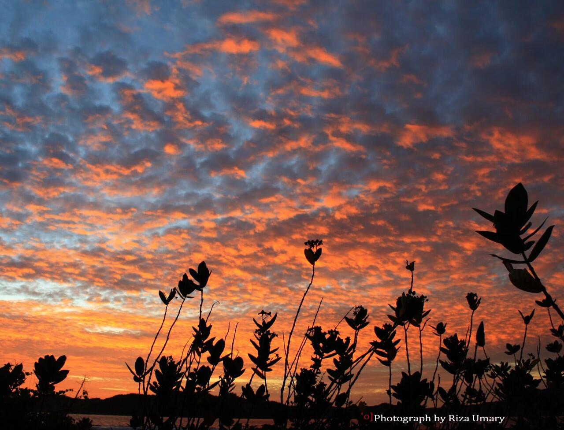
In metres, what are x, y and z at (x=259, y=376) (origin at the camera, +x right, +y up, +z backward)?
(-0.18, -1.30, -3.14)

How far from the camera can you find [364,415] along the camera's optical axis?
296 cm

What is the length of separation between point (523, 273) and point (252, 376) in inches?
87.1

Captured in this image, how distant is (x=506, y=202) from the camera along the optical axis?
138cm

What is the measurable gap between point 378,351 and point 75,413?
377cm

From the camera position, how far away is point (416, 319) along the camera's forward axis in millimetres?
3426

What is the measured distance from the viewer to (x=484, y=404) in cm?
475

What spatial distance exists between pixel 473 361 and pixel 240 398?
2.36m

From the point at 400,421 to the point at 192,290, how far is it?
206 centimetres

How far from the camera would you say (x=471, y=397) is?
373 centimetres

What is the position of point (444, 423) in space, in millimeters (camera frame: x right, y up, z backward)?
(1237, -1589, -2967)

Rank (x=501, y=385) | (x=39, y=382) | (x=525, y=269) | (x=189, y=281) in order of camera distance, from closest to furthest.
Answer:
(x=525, y=269)
(x=39, y=382)
(x=189, y=281)
(x=501, y=385)

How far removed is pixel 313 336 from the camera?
412cm

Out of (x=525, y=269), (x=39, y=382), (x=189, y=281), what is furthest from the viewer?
(x=189, y=281)

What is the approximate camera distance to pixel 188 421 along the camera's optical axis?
266cm

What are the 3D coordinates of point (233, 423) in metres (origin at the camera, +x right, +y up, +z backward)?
(-0.40, -1.69, -3.16)

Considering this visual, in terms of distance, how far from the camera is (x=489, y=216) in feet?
4.57

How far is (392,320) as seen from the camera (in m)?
3.08

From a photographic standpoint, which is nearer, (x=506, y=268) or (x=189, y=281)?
(x=506, y=268)

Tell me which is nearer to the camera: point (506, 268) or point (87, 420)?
point (506, 268)

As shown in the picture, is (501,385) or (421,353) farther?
(501,385)

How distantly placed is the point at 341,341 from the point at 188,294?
159 centimetres

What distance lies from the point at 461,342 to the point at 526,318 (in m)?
1.28
